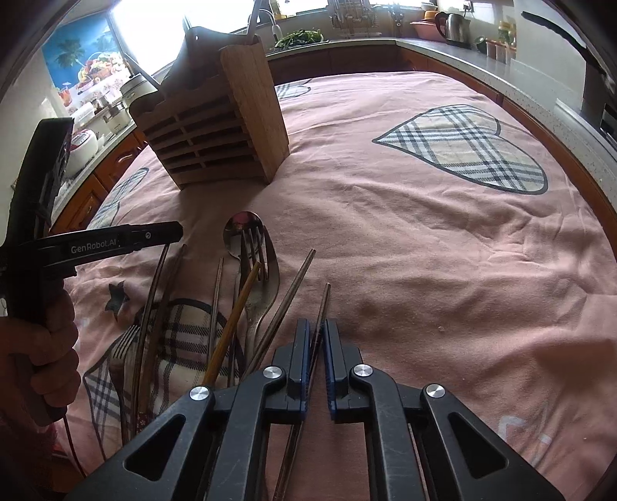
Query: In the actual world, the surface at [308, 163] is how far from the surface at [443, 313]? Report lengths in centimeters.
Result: Roughly 18.2 cm.
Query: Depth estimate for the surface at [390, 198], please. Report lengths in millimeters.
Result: 171 mm, roughly.
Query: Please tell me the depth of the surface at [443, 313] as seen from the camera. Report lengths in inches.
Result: Maybe 4.4 in.
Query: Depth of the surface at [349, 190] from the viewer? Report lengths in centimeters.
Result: Close to 18.5 cm.
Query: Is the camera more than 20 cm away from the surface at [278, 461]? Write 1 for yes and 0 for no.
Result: 0
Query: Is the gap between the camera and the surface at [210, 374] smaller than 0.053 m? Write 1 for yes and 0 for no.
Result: 0
